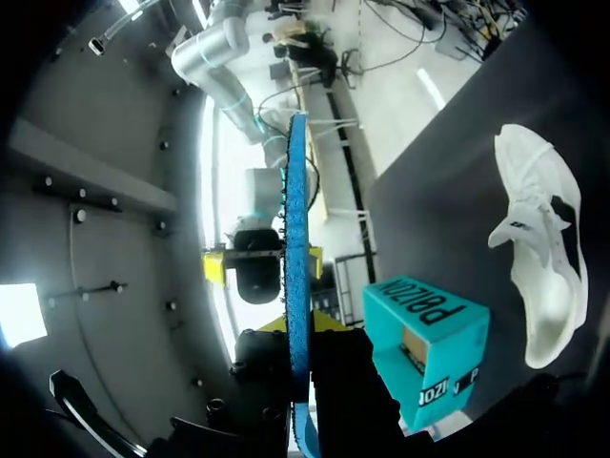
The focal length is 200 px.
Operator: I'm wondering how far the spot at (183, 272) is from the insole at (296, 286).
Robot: 3.43 meters
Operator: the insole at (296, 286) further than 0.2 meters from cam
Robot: nope
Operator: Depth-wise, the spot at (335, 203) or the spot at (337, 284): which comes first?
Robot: the spot at (337, 284)
